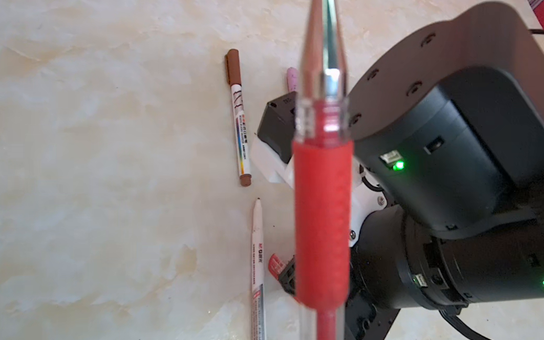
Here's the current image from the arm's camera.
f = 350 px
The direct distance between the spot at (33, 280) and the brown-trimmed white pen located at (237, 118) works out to 19.2 cm.
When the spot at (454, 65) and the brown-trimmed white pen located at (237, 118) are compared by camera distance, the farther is the brown-trimmed white pen located at (237, 118).
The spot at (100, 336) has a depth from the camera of 25.2 cm.
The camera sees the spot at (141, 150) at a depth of 31.5 cm.
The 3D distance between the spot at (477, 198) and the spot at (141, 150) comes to 27.0 cm.
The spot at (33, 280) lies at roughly 25.6 cm from the camera.
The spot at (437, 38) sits 11.4 cm from the camera.
